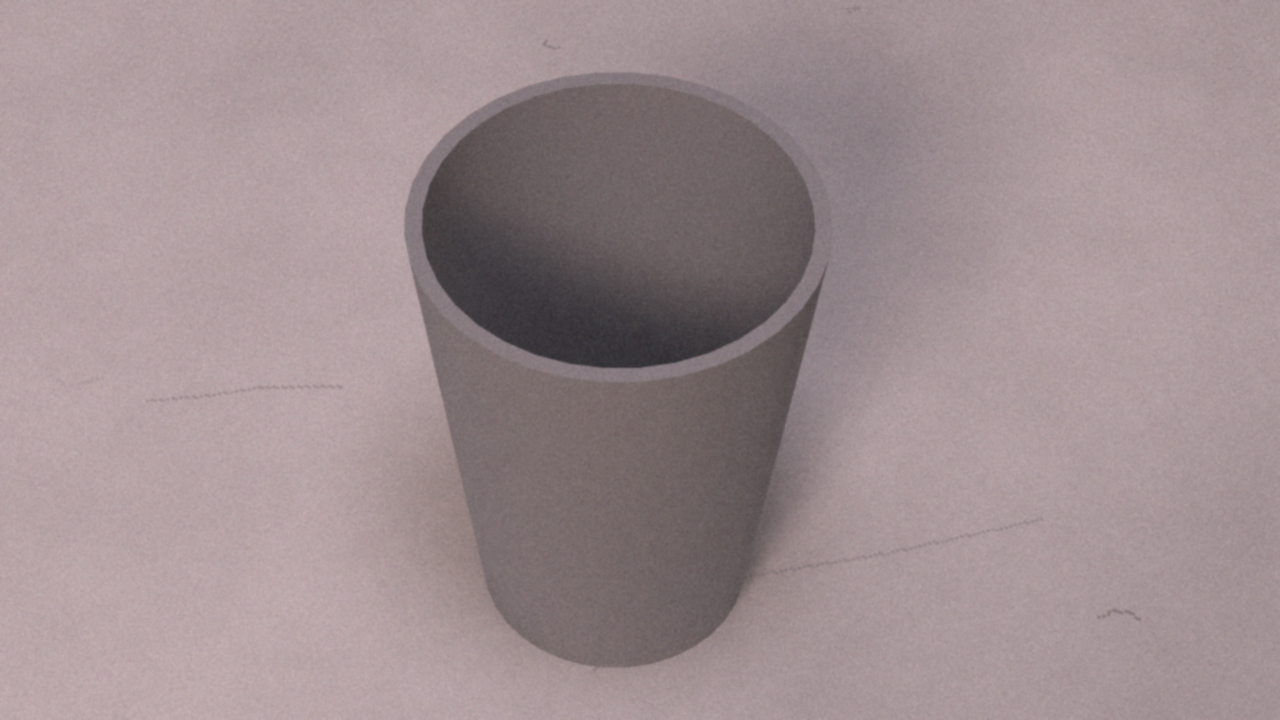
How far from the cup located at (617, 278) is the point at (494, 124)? ~4.9 centimetres
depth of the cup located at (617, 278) ~55.4 centimetres
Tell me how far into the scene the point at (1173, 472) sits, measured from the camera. ~59.0 centimetres
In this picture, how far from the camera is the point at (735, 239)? ~53.6 centimetres
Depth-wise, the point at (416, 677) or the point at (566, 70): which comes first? the point at (416, 677)
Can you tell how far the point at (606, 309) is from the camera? ~55.9 centimetres
